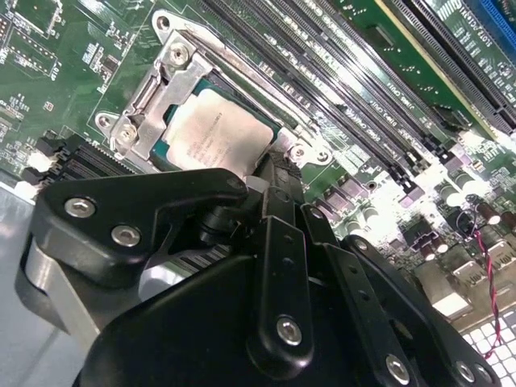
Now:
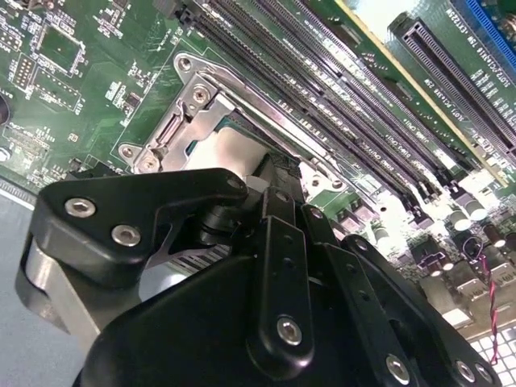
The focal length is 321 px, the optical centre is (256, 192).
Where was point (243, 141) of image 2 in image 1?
[223, 105]
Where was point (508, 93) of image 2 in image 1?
[491, 53]
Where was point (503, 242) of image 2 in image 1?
[498, 218]
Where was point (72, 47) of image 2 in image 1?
[48, 6]
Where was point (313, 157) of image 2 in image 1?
[297, 125]
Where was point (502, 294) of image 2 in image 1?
[501, 277]
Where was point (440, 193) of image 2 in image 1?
[429, 164]
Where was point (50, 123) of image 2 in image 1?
[24, 90]
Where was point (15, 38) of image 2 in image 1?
out of view
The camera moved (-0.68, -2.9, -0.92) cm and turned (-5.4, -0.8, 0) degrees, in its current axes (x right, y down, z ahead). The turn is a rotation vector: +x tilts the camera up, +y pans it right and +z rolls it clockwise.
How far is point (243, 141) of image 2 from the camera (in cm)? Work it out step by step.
Match in image 1: (223, 105)
Lens distortion: small
With the camera's turn undone = (223, 105) rotated by (5.4, 0.8, 0) degrees = (227, 72)
Parallax in y = 72 − 141 = -69 px
Pixels from centre = 72 − 192 = -120 px
Depth = (focal length × move down − pixels from centre × move ahead) / parallax = (321 × (-2.9) − (-120) × (-0.92)) / (-69) = (-930.9 − 110.4) / (-69) = -1041.3 / (-69) = 15.1 cm
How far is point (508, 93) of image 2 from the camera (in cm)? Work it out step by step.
Match in image 1: (491, 53)
Lens distortion: small
With the camera's turn undone = (491, 53) rotated by (5.4, 0.8, 0) degrees = (509, 14)
Parallax in y = 14 − 93 = -79 px
Pixels from centre = 14 − 192 = -178 px
Depth = (focal length × move down − pixels from centre × move ahead) / parallax = (321 × (-2.9) − (-178) × (-0.92)) / (-79) = (-930.9 − 163.76) / (-79) = -1094.66 / (-79) = 13.9 cm
